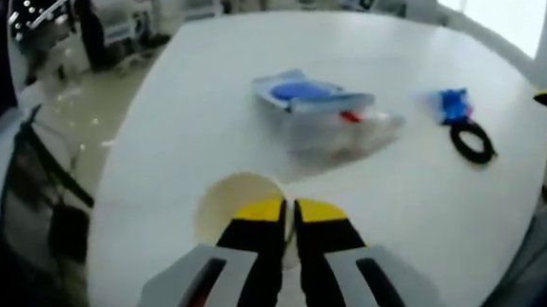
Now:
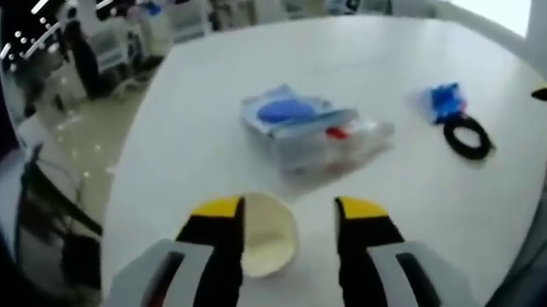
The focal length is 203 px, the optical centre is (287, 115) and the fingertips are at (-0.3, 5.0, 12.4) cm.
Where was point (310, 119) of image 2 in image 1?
[327, 99]
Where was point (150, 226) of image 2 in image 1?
[147, 202]
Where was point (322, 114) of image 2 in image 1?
[340, 95]
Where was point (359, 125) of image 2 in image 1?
[371, 113]
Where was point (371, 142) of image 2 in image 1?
[381, 132]
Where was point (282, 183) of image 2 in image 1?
[290, 164]
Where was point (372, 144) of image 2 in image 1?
[381, 135]
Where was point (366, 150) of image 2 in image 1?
[375, 140]
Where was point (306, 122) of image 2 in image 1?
[323, 101]
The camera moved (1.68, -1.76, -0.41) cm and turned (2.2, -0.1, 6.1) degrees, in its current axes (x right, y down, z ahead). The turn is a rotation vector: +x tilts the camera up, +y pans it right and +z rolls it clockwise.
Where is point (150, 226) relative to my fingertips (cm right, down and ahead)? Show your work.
Match in image 1: (147, 202)
Lens distortion: too large to triangulate
Depth by eye ≈ 19.0 cm
Right of the camera ≈ -17.9 cm
Down from the camera ≈ 14.6 cm
From the fingertips = (right, down, depth) − fingertips = (-17.9, 14.6, 19.0) − (-0.3, 5.0, 12.4) = (-17.6, 9.6, 6.6) cm
Between the fingers? no
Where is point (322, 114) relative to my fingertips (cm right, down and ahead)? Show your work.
Match in image 1: (340, 95)
Lens distortion: small
Without the rotation = (340, 95) rotated by (-2.2, 0.1, -6.1) degrees = (338, 97)
Parallax in y = 97 − 114 = -17 px
Pixels from centre = 97 − 115 = -18 px
Depth = (focal length × move down − pixels from centre × move ahead) / parallax = (203 × (-1.76) − (-18) × (-0.41)) / (-17) = (-357.28 − 7.38) / (-17) = -364.66 / (-17) = 21.5 cm
Right of the camera = (x − centre x) × depth / focal length = (322 − 287) × 21.5 / 203 = 3.7 cm
Down from the camera = (y − centre y) × depth / focal length = (114 − 115) × 21.5 / 203 = -0.1 cm
From the fingertips = (right, down, depth) − fingertips = (3.7, -0.1, 21.5) − (-0.3, 5.0, 12.4) = (4.0, -5.1, 9.1) cm
Between the fingers? no
